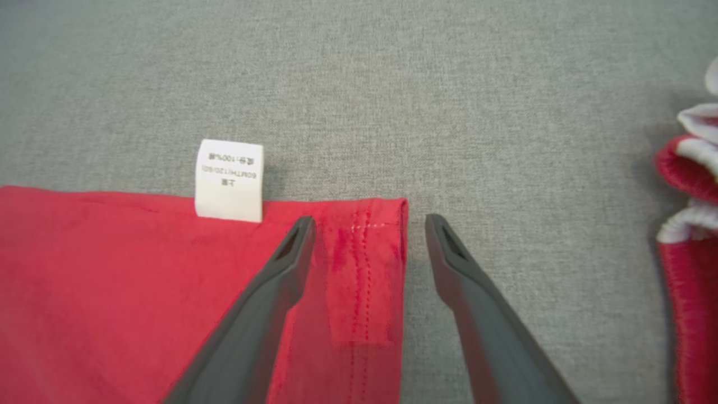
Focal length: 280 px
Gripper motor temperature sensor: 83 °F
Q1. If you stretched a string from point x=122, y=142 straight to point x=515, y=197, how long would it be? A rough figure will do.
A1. 189 millimetres

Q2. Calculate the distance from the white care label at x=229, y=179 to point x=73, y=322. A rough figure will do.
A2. 97 millimetres

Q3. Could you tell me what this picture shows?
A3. Two dark gripper fingers are positioned around the corner of a red piece of cloth with a white tag, lying on a grey textured surface, with more red and white fabric at the right edge.

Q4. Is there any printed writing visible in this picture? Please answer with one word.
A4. Yes

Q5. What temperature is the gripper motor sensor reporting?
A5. 83 °F

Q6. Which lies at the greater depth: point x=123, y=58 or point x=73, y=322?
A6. point x=123, y=58

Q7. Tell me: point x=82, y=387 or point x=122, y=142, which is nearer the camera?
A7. point x=82, y=387

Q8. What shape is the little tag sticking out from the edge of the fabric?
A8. It is roughly rectangular.

